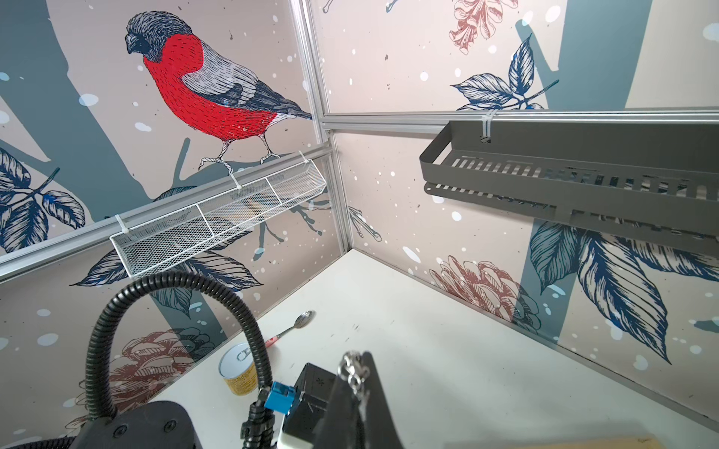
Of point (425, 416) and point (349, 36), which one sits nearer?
point (425, 416)

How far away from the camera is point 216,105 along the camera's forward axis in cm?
56.6

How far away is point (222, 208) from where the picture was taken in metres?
0.588

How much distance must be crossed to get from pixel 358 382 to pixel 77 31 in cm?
65.0

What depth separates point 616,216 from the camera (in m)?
0.267

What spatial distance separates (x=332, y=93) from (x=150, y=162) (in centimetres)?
45.2

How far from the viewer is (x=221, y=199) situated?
0.578 meters

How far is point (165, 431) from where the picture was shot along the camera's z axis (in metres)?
0.153

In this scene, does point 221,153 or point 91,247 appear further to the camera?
point 221,153

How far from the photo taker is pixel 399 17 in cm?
50.2

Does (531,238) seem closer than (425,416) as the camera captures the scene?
No

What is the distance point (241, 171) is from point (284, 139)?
0.469 feet

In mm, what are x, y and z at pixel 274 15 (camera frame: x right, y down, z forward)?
(-198, -462, 604)

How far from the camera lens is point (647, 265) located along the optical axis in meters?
0.396

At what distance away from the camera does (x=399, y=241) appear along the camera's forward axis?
76.8 cm

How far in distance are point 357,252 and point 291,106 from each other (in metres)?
0.471

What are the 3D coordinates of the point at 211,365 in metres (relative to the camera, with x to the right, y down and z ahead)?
(-0.344, 0.316, 0.595)
